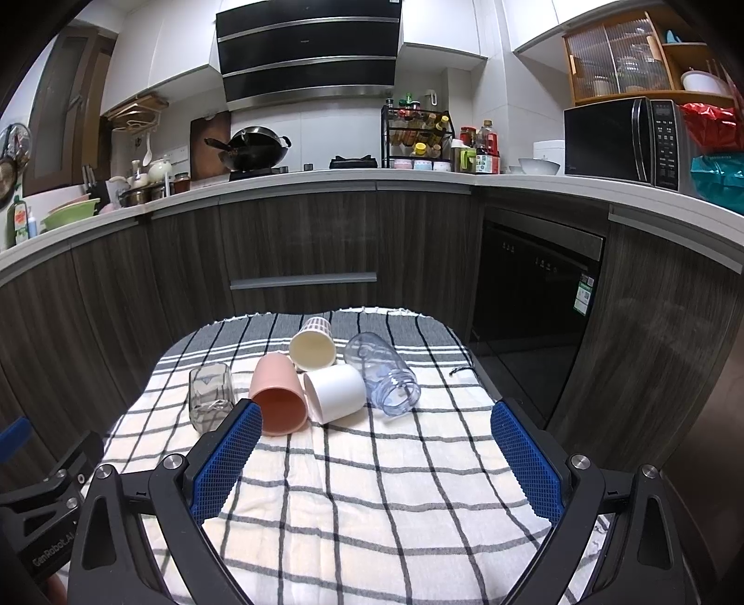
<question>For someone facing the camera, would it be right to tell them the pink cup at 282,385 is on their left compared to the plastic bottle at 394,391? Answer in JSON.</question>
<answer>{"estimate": "no"}</answer>
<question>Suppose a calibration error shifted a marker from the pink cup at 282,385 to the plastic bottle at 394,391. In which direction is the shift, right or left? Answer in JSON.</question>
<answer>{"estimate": "right"}</answer>
